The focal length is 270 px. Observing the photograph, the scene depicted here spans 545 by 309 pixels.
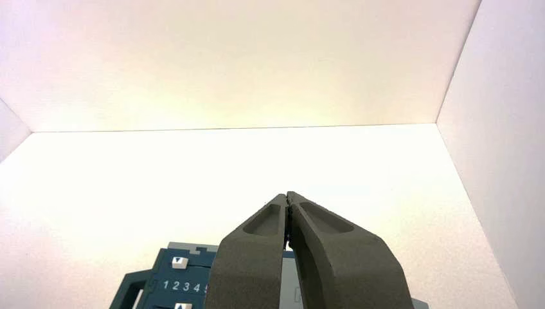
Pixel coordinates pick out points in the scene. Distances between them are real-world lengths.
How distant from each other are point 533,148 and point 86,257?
0.745m

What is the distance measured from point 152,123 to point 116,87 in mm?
123

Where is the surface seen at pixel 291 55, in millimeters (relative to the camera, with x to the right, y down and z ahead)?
(42, -201, 562)

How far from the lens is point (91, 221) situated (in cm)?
56.2

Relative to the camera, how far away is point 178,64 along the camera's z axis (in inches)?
23.74

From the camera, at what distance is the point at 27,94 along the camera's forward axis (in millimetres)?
710

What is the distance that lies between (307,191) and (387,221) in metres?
0.154

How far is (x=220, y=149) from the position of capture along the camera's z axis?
26.13 inches

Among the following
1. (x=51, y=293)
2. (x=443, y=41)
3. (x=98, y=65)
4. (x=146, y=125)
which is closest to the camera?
(x=51, y=293)

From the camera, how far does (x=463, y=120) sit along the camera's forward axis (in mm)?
538

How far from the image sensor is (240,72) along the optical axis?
0.600 meters

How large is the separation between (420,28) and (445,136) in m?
0.242

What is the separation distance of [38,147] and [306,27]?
0.804 metres

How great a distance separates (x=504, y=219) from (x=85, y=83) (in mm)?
898

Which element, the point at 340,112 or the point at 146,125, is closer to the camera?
the point at 340,112

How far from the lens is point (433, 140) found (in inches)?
24.04

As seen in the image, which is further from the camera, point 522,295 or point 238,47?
point 238,47

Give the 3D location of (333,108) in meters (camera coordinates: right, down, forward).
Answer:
(0.147, -0.104, 0.640)

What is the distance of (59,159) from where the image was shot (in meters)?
0.720

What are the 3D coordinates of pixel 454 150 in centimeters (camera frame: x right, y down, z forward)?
(38.1, -0.4, 56.5)

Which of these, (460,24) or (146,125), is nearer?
(460,24)

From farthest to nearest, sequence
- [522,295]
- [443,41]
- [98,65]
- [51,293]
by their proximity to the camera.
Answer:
[98,65]
[443,41]
[51,293]
[522,295]

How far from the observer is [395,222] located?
0.483m
